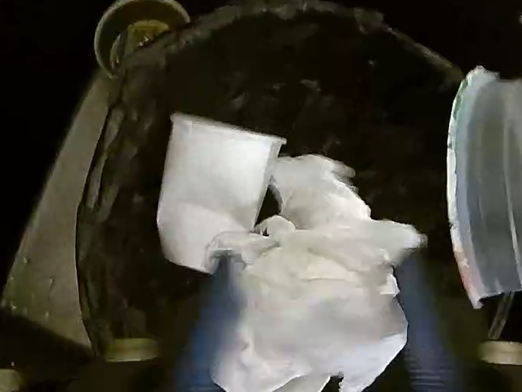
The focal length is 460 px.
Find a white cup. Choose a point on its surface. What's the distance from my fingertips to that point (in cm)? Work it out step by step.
Where the fingertips would meet: pixel (322, 268), depth ≈ 13.1 cm
White cup: pixel (216, 166), depth ≈ 26.1 cm
Forward = object depth - fingertip depth = 26.1 - 13.1 = 13.0 cm
Right of the fingertips ≈ -6.1 cm
Down from the fingertips ≈ -2.4 cm
Straight-line distance = sqrt(forward^2 + right^2 + down^2) = sqrt(13.0^2 + (-6.1)^2 + (-2.4)^2) = 14.6 cm
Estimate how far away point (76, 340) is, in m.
0.28
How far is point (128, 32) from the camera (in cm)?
33.3
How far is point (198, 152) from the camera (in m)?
0.26
